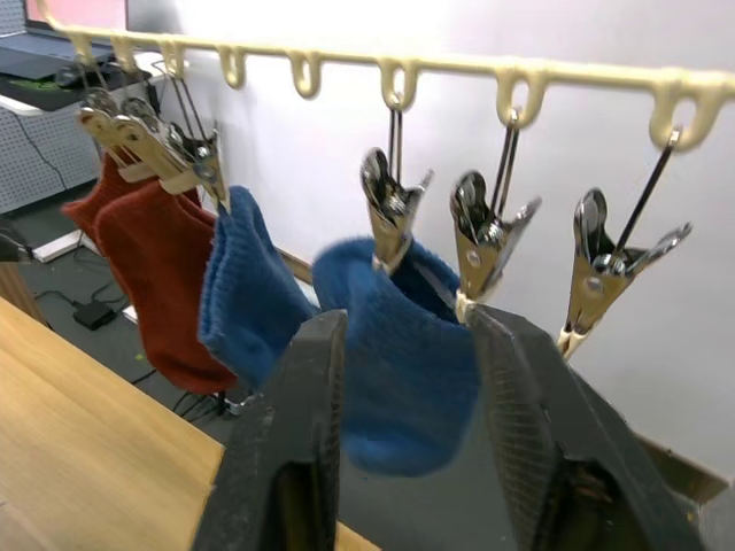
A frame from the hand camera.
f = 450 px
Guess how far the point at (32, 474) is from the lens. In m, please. Looks like 0.327 meters.
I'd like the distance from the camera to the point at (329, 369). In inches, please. 2.9 inches from the camera.
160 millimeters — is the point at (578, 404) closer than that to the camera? yep
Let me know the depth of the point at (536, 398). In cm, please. Estimated at 6.8 centimeters.
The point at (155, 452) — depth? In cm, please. Maybe 34.9 centimeters.
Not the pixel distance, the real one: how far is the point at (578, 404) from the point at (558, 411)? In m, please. approx 0.004 meters
